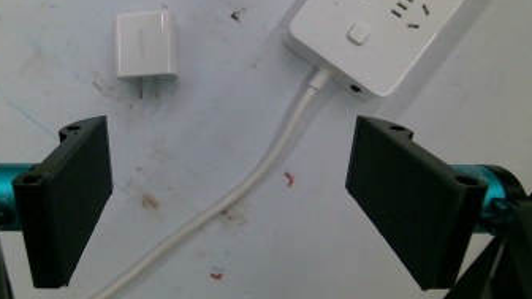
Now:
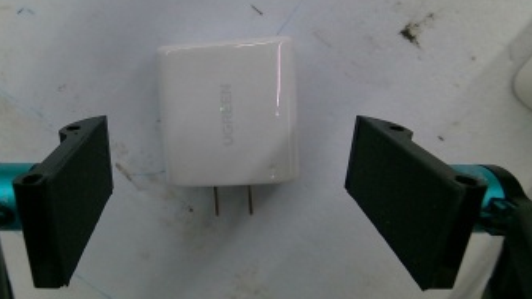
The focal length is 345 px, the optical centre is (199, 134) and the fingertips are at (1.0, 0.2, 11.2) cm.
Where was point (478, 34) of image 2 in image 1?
[266, 17]
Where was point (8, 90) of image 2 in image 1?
[41, 45]
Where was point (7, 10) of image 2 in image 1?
[45, 6]
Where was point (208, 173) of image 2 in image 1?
[134, 70]
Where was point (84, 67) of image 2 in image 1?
[81, 32]
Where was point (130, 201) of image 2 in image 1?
[99, 103]
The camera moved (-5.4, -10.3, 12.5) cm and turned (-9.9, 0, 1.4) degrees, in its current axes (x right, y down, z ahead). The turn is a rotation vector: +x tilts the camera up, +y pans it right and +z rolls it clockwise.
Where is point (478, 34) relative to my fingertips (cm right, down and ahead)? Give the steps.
Same point in image 1: (266, 17)
Lens distortion: small
With the camera's turn undone = (266, 17) rotated by (9.9, 0, -1.4) degrees = (267, -56)
Shift in x = 267 - 478 = -211 px
Pixels from centre = 267 - 199 = 68 px
Depth = (focal length × move right - pixels from centre × move ahead) / shift = (345 × (-5.4) - 68 × 12.5) / (-211) = (-1863 - 850) / (-211) = -2713 / (-211) = 12.9 cm
Right of the camera ≈ 10.6 cm
Down from the camera ≈ -3.8 cm
Offset = (right, down, depth) - fingertips = (10.6, -3.8, 12.9) - (1.0, 0.2, 11.2) = (9.6, -4.0, 1.7) cm
If I closed now, would that point be between the fingertips? no
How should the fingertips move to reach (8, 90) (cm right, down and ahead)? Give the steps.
Same point in image 1: (41, 45)
Lens distortion: small
With the camera's turn undone = (41, 45) rotated by (9.9, 0, -1.4) degrees = (28, -18)
Shift in y = -18 - 90 = -108 px
Pixels from centre = -18 - 134 = -152 px
Depth = (focal length × move down - pixels from centre × move ahead) / shift = (345 × (-10.3) - (-152) × 12.5) / (-108) = (-3553.5 - (-1900)) / (-108) = -1653.5 / (-108) = 15.3 cm
Right of the camera = (x - centre x) × depth / focal length = (8 - 199) × 15.3 / 345 = -8.5 cm
Down from the camera = (y - centre y) × depth / focal length = (90 - 134) × 15.3 / 345 = -2.0 cm
Offset = (right, down, depth) - fingertips = (-8.5, -2.0, 15.3) - (1.0, 0.2, 11.2) = (-9.5, -2.2, 4.1) cm
If I closed now, would that point be between the fingertips? no
